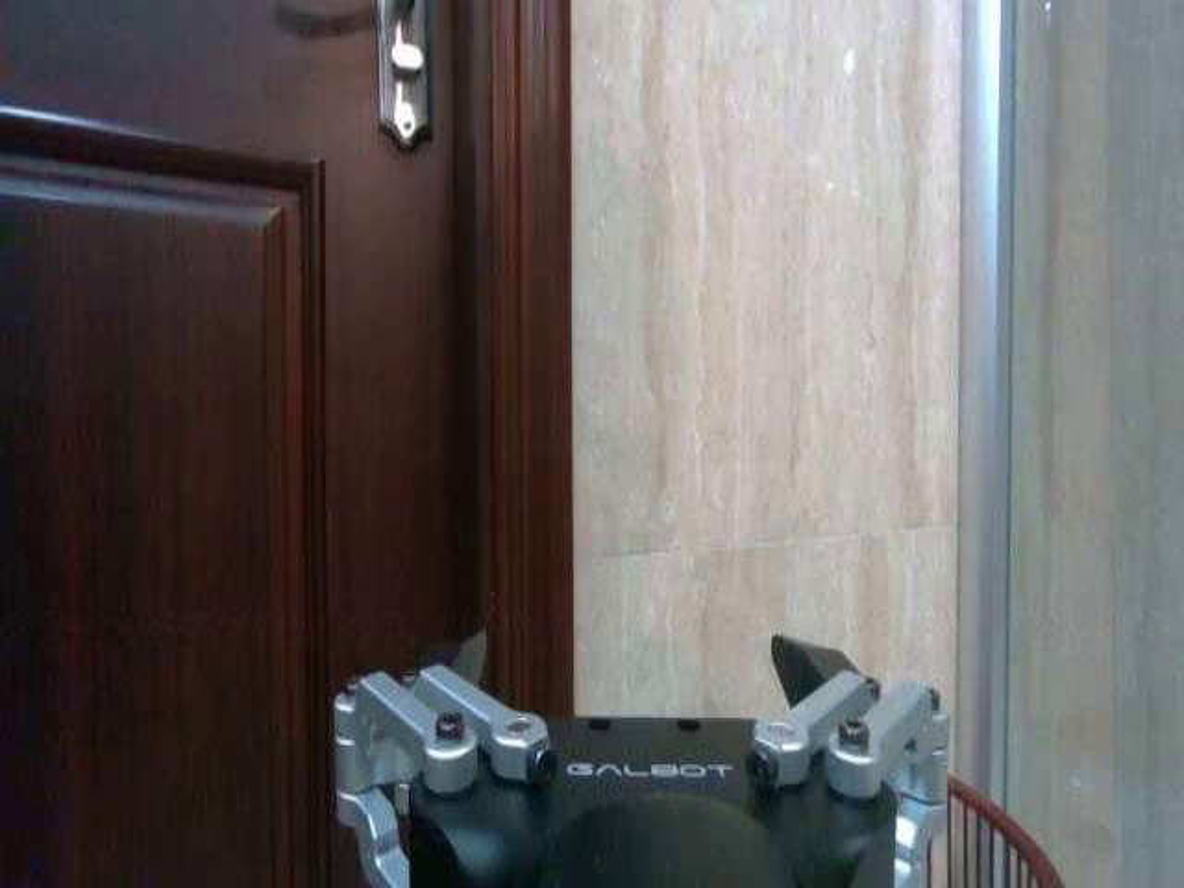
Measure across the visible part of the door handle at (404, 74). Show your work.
Physical span ≈ 4.5 cm
Opposite edges: (380, 74), (430, 74)
Span in pixels = 430 - 380 = 50 px
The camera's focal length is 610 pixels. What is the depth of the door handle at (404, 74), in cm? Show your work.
Distance = focal length * physical span / span in pixels = 610 * 4.5 / 50 = 54.9 cm
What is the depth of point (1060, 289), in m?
0.644
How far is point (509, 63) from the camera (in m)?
0.501
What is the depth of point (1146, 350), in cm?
57.9
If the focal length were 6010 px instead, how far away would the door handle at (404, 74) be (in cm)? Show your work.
Distance = focal length * physical span / span in pixels = 6010 * 4.5 / 50 = 540.9 cm
